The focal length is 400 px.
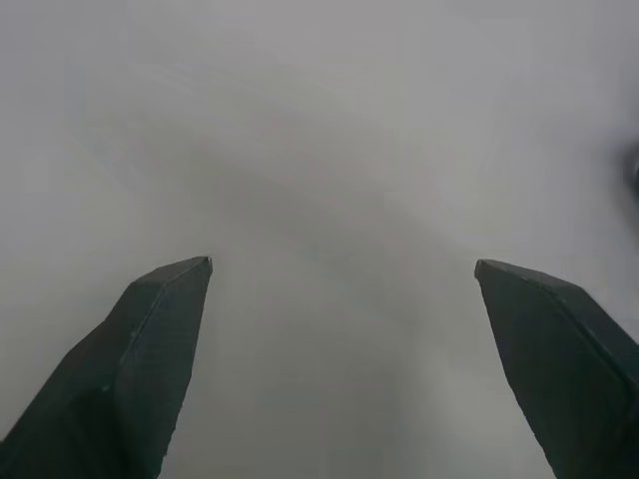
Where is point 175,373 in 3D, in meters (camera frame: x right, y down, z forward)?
(-0.027, 0.026, 0.075)

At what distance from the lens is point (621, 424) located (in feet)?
0.182

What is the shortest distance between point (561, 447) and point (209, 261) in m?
0.080

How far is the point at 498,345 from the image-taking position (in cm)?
8.9

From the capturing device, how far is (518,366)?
8.0cm

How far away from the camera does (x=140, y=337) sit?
0.062m

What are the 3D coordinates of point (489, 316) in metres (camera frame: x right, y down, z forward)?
(0.041, 0.018, 0.093)

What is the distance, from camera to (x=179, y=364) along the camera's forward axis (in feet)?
0.252

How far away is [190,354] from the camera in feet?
0.275

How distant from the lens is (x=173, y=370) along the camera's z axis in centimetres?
7.4

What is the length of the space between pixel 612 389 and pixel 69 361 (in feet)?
0.262

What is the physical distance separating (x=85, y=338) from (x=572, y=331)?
7.8 centimetres

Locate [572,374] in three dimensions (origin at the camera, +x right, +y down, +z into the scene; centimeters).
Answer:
(4.2, 2.2, 6.4)

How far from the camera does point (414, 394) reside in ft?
0.313

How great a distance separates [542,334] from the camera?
0.072 meters
